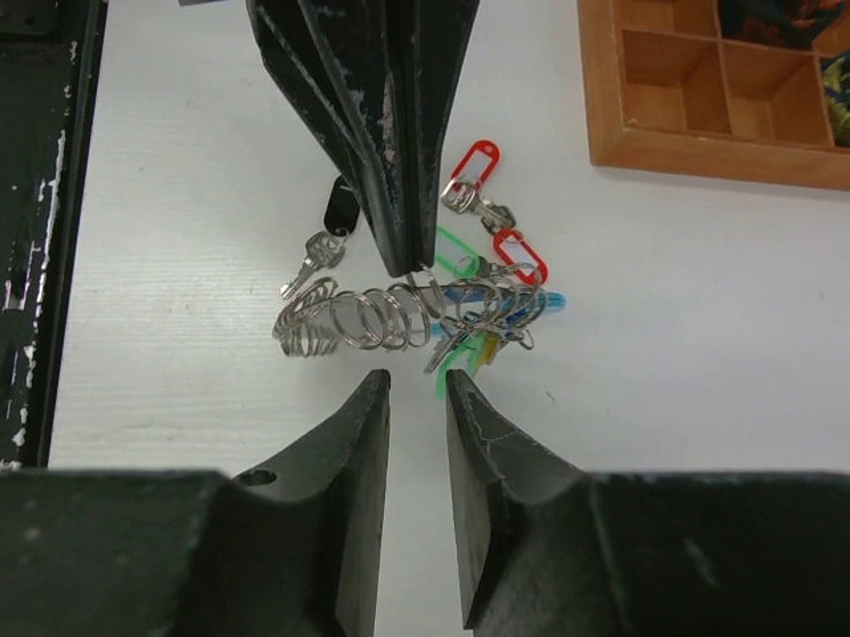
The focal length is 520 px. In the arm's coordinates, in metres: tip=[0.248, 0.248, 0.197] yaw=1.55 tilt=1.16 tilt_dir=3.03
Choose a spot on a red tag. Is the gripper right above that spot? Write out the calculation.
Red tag: at (480, 162)
Where the gripper would land: (363, 422)
Error right in the image: about 0.079 m
Error up in the image: about 0.189 m
Image right, in the arm's axes = (cos(yaw), sin(yaw)) = (cos(1.55), sin(1.55)) = (0.021, 1.000)
Image up, in the arm's axes = (-sin(yaw), cos(yaw)) = (-1.000, 0.021)
Move = error right * image right + error up * image up = 0.079 * (0.021, 1.000) + 0.189 * (-1.000, 0.021) = (-0.187, 0.083) m
Target = tip + move = (0.248, 0.248) + (-0.187, 0.083) = (0.061, 0.331) m
Length of the move = sqrt((-0.187)^2 + 0.083^2) = 0.205 m
Lined up (within 0.02 m)? 0.205 >= 0.02, so no
